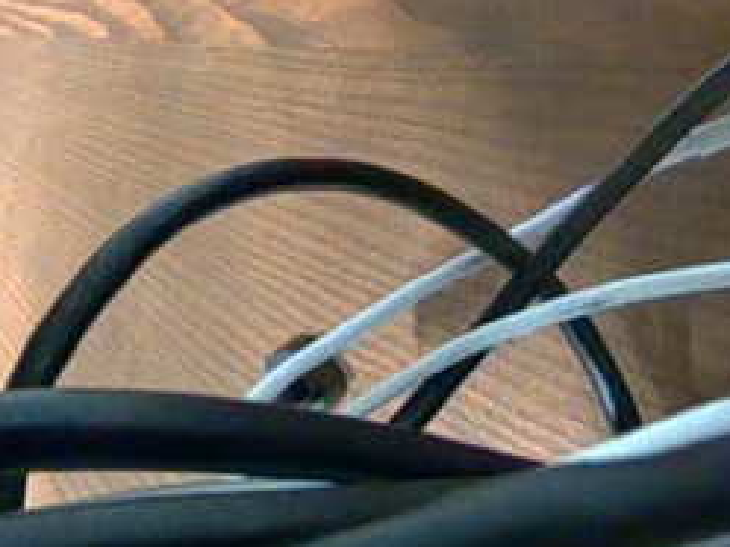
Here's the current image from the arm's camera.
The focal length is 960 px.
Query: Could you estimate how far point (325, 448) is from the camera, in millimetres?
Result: Estimated at 78 mm.
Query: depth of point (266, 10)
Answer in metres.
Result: Depth: 0.283 m.
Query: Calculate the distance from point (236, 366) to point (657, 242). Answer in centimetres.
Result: Estimated: 13.2 cm.
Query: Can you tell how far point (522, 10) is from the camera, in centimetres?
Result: I'd say 19.9 cm.
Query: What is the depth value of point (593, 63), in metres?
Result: I'd estimate 0.182 m.
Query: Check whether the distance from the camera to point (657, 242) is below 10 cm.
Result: No
